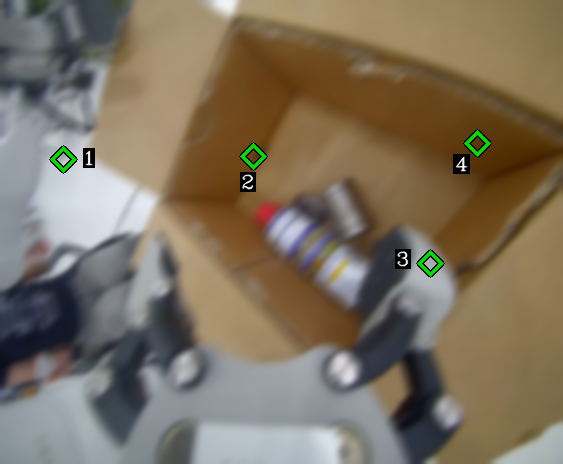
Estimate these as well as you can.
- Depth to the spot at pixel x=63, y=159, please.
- 217.0 cm
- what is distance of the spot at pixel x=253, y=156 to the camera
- 36.0 cm
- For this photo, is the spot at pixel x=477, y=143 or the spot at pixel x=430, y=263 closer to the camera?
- The spot at pixel x=430, y=263
